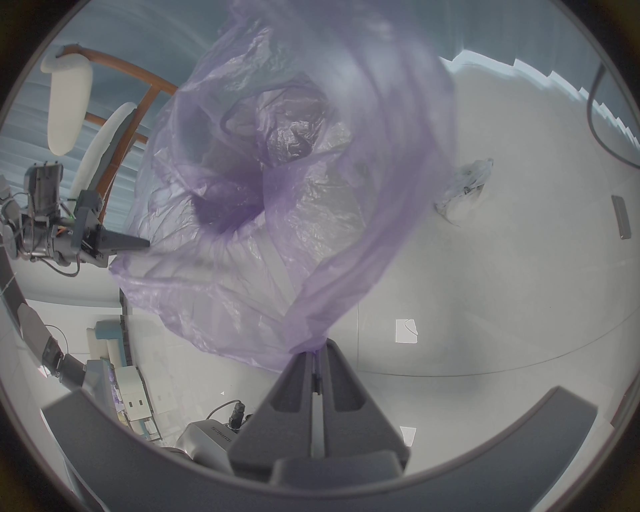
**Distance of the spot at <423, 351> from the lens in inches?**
Around 9.5 inches.

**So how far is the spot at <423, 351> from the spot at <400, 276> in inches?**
Looks like 5.4 inches.

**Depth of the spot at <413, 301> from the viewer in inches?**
Roughly 10.5 inches from the viewpoint.

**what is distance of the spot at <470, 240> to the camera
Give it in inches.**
The spot at <470, 240> sits about 9.4 inches away.

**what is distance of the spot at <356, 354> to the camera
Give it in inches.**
12.0 inches from the camera.

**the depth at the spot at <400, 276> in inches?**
Roughly 11.2 inches.

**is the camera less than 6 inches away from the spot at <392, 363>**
no

